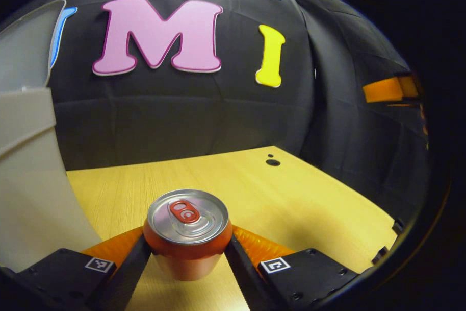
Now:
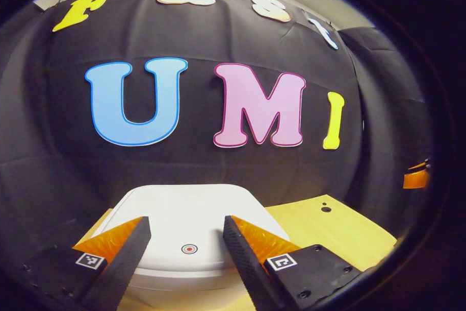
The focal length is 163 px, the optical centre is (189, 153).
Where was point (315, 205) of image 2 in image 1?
[258, 156]
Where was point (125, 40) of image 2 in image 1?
out of view
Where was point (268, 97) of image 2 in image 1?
[165, 19]
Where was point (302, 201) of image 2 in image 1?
[240, 152]
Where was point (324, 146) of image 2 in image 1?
[258, 79]
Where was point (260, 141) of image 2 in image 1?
[155, 64]
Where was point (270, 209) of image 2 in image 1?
[196, 159]
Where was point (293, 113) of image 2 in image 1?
[203, 34]
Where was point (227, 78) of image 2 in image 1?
[113, 9]
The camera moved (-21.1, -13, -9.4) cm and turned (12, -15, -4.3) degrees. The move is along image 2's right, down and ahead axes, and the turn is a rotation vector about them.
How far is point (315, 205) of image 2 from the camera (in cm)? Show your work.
Same point in image 1: (258, 156)
Lens distortion: too large to triangulate
Estimated depth ≈ 58.2 cm
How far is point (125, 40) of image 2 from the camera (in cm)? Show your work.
Same point in image 1: out of view, so can't triangulate
Estimated depth ≈ 38.2 cm
